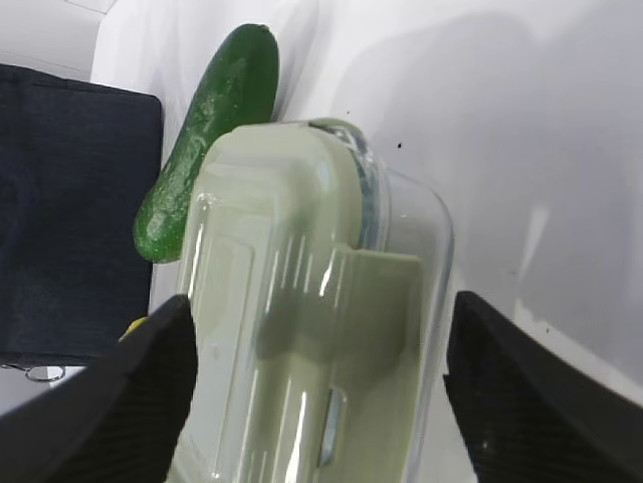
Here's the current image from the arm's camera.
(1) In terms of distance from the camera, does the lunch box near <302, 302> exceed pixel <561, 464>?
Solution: yes
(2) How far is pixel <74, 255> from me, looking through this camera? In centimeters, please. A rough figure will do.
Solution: 37 centimeters
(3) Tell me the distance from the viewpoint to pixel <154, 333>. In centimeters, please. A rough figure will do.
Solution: 10 centimeters
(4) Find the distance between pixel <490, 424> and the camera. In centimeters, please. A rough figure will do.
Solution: 10 centimeters
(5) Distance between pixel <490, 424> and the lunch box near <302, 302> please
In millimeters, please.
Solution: 50 millimeters
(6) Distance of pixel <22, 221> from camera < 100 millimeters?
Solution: no
